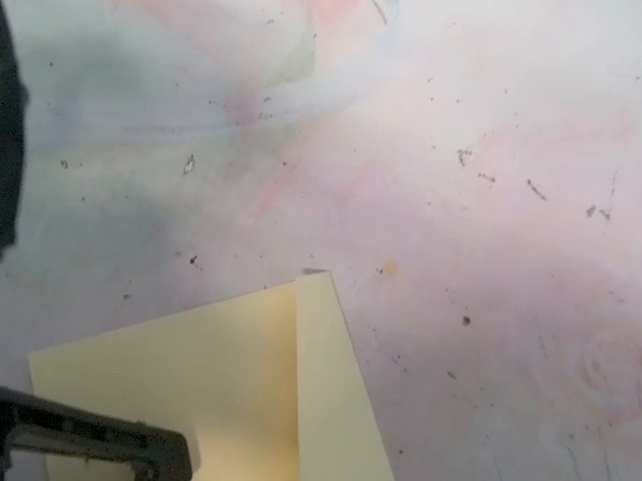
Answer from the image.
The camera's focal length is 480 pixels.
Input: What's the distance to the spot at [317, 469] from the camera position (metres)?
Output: 0.157 metres
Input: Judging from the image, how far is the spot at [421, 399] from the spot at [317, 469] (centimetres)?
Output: 4.4 centimetres
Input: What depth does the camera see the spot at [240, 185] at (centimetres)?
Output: 19.1 centimetres
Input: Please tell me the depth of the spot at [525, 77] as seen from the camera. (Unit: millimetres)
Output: 233 millimetres
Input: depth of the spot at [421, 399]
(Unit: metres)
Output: 0.173 metres
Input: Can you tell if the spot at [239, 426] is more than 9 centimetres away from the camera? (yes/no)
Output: yes
